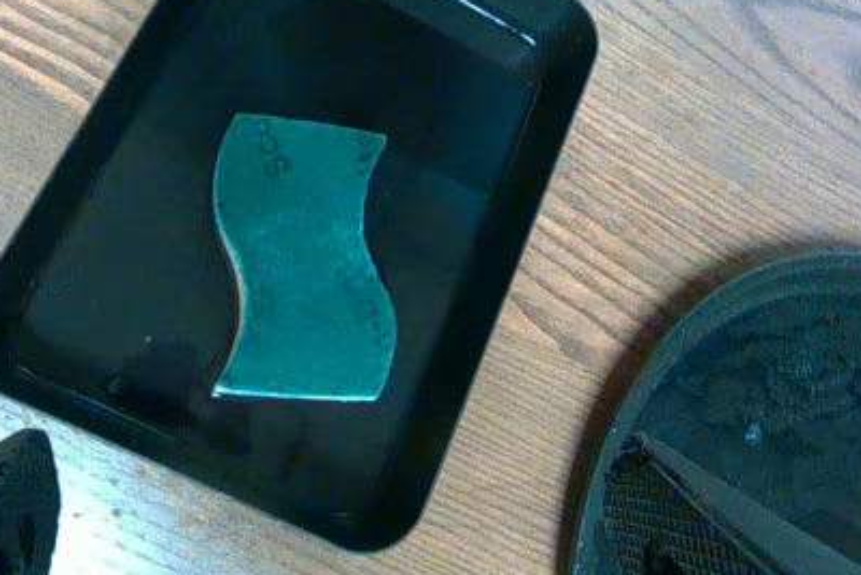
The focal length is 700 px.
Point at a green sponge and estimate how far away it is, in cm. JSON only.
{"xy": [293, 166], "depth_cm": 29.1}
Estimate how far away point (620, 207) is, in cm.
36.6
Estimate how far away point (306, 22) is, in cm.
34.1
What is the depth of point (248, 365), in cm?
27.6
